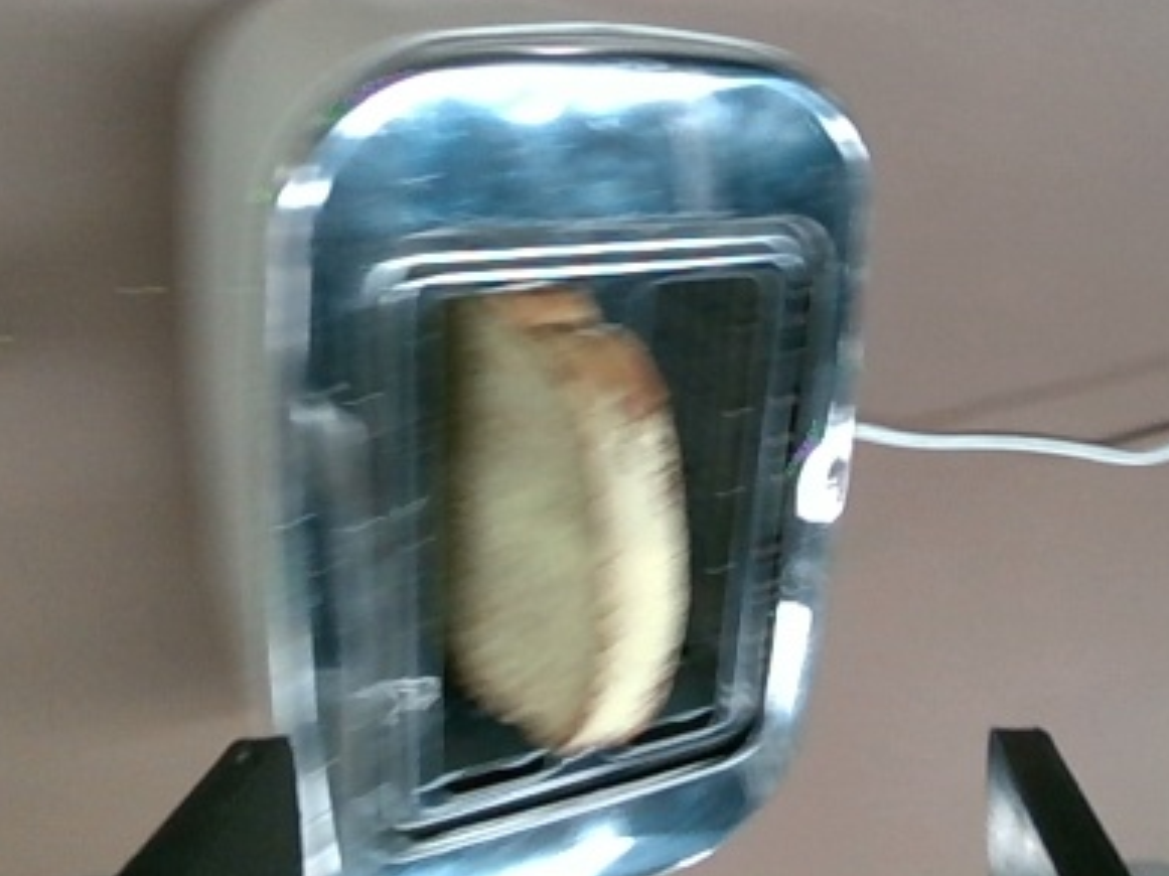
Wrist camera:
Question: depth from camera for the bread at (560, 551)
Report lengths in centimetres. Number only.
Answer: 25.9

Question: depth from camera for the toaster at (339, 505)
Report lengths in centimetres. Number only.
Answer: 26.1

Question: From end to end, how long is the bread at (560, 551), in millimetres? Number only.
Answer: 108

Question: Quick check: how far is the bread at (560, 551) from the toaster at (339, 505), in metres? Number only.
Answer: 0.051

